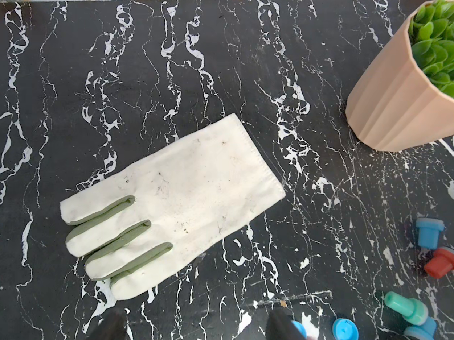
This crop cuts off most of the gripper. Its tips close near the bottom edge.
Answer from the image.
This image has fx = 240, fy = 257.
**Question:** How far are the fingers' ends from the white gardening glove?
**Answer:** around 207 mm

